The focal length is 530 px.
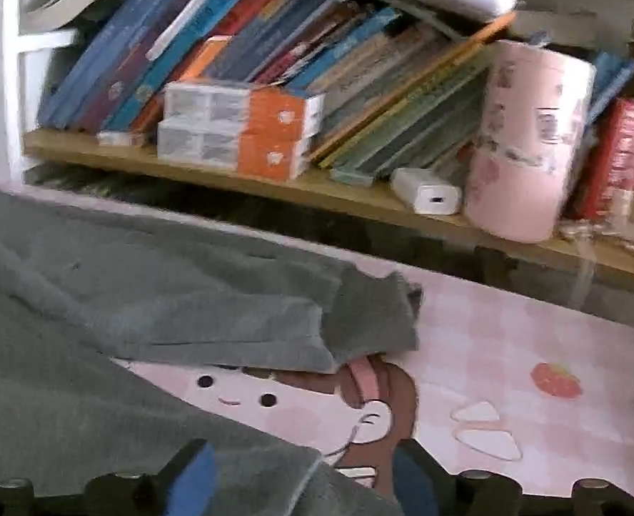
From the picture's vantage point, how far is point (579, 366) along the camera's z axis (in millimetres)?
344

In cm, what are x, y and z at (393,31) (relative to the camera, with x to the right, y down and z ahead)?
(7.6, -22.6, 49.3)

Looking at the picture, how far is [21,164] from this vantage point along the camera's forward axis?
1.855ft

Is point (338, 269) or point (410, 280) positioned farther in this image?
point (410, 280)

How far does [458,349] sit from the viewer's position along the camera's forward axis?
13.68 inches

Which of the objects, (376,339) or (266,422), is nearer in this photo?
(266,422)

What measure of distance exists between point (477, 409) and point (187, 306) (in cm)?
18.3

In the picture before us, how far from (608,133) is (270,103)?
0.319 m

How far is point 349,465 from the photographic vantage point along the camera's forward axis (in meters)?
0.241

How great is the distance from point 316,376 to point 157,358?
0.305 feet

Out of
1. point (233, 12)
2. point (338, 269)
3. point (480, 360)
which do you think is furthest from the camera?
point (233, 12)

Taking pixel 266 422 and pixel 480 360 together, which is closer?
pixel 266 422

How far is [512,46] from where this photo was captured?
385mm

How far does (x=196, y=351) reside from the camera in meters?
0.295

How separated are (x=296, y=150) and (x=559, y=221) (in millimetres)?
258

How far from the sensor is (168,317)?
1.006 feet

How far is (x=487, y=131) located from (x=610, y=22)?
0.915 ft

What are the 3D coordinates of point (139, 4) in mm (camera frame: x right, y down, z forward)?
(-196, -293, 535)

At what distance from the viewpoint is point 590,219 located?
47.3 centimetres

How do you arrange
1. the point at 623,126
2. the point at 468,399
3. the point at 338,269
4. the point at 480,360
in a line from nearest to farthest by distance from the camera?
the point at 468,399 < the point at 480,360 < the point at 338,269 < the point at 623,126

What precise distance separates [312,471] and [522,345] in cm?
22.2

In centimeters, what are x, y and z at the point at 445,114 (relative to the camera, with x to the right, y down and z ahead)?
(12.3, -13.9, 49.1)

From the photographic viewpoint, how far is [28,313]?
0.291 m
